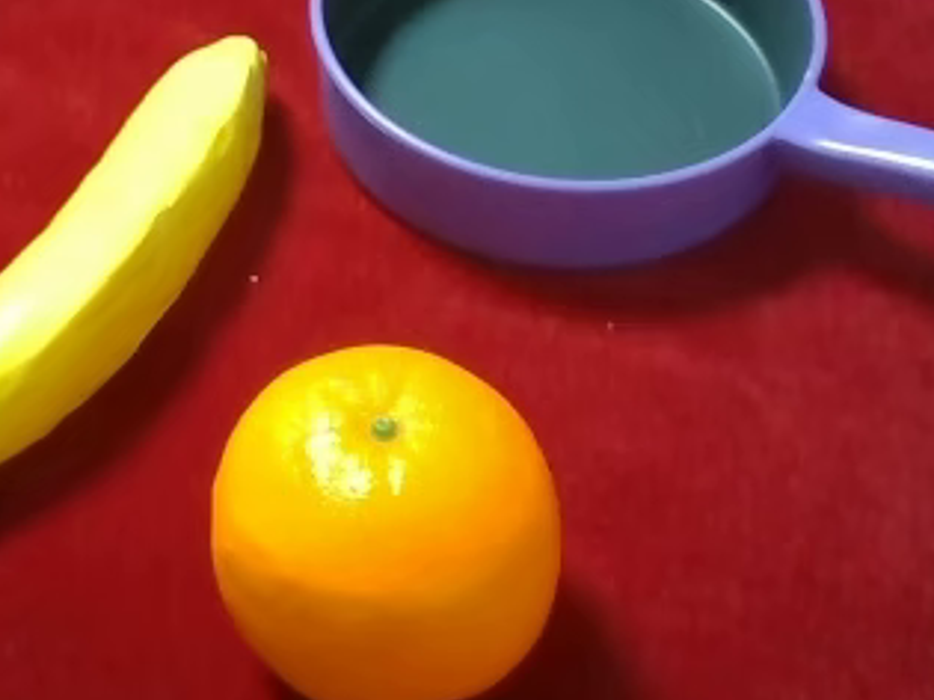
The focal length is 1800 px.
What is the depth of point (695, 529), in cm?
43.8
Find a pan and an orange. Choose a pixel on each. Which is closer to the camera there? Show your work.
Pan: at (573, 48), depth: about 55.1 cm
Orange: at (389, 529), depth: about 36.3 cm
Comparison: 36.3 < 55.1
Answer: orange
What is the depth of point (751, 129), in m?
0.522
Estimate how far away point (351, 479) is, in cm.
36.9
